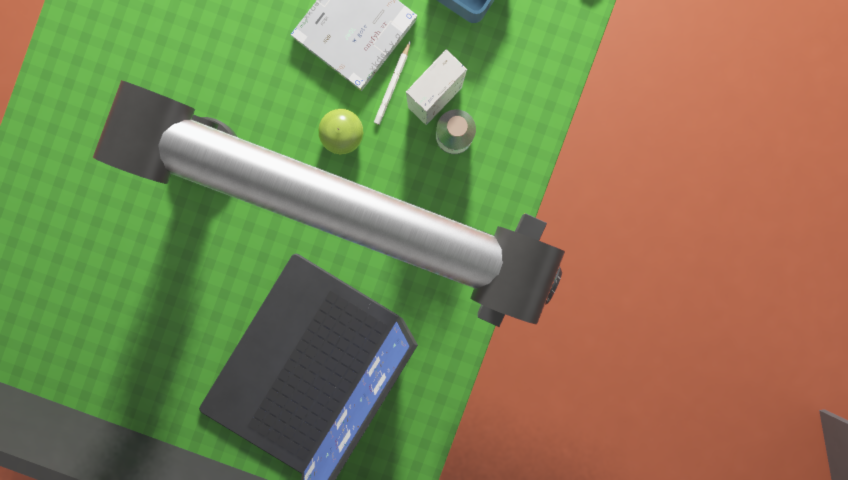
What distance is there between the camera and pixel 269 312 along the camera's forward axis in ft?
4.405

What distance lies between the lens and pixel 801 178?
7.015 feet

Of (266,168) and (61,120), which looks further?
(61,120)

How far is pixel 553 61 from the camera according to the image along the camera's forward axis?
1.345 meters

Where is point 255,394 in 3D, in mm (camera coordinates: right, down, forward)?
(-279, 256, 1346)

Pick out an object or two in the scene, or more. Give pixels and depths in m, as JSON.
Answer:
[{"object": "box", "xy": [354, 34], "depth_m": 1.320}, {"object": "bottle", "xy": [455, 131], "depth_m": 1.210}]

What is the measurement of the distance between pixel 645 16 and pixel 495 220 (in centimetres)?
106.2

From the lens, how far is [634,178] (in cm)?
213.9

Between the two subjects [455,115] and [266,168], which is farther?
[455,115]

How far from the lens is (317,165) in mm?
1349

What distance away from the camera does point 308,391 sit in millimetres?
1345

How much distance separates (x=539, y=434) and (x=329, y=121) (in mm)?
1207

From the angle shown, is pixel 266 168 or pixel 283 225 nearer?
pixel 266 168

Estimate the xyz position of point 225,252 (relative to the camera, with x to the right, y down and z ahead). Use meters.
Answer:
(-0.331, 0.021, 1.353)

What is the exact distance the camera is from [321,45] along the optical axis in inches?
51.98

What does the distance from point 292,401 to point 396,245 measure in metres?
0.562

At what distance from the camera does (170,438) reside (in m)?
1.359

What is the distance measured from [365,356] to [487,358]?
85.8cm
